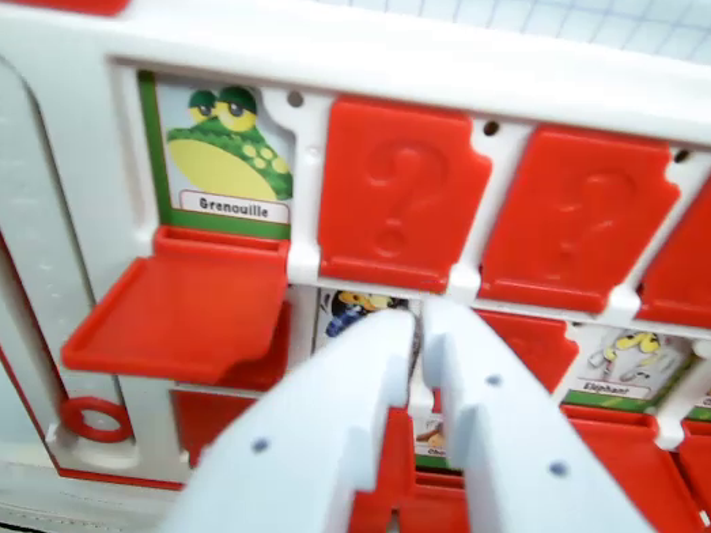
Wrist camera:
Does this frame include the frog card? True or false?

true

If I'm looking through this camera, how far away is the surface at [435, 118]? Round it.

7cm

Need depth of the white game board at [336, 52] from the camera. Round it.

7cm

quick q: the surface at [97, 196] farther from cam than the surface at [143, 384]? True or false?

false

